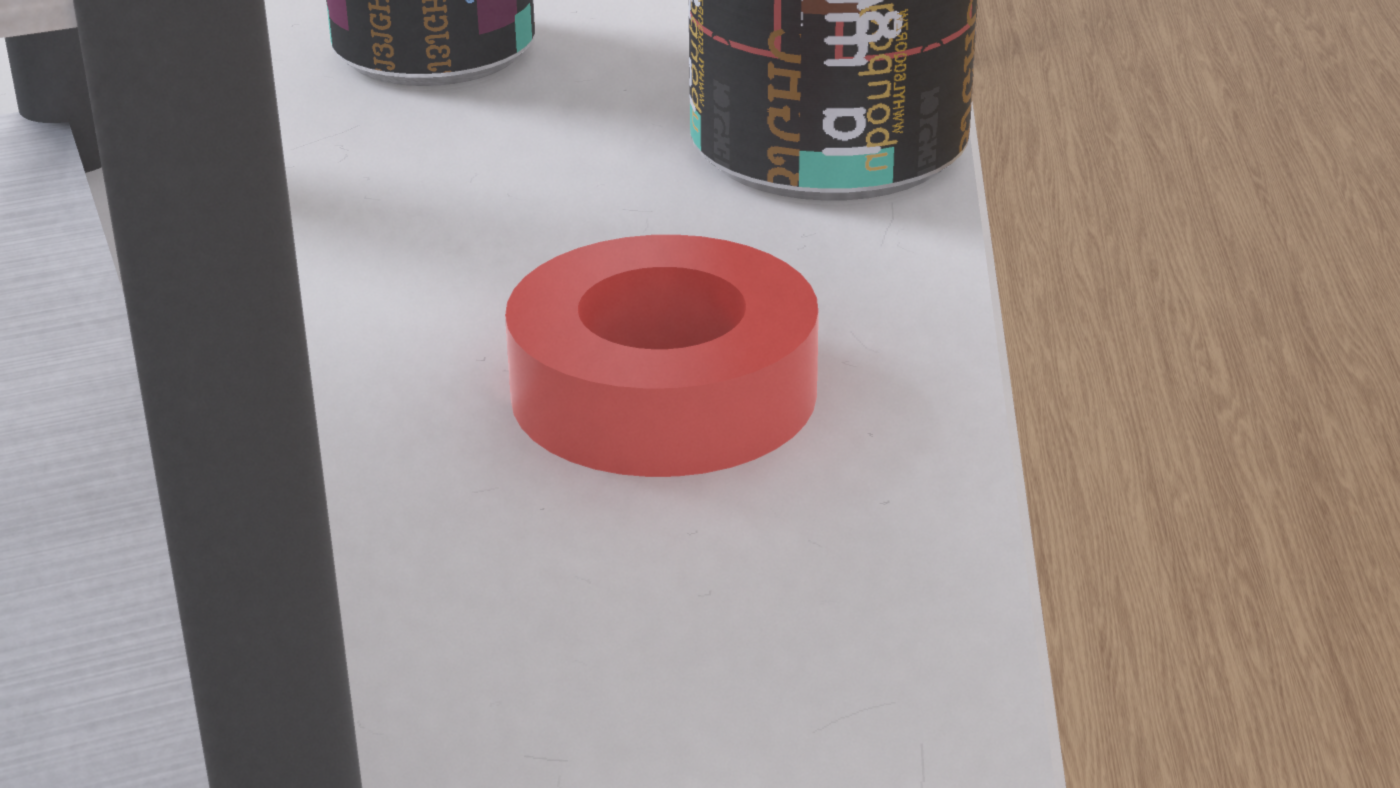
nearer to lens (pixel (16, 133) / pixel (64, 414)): pixel (64, 414)
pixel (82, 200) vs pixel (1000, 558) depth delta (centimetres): 9.2
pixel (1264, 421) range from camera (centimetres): 180.8
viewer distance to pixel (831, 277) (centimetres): 45.9
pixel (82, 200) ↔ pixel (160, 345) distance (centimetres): 22.9
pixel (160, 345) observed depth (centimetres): 24.9
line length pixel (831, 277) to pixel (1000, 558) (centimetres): 10.4
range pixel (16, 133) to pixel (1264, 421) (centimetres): 145.8
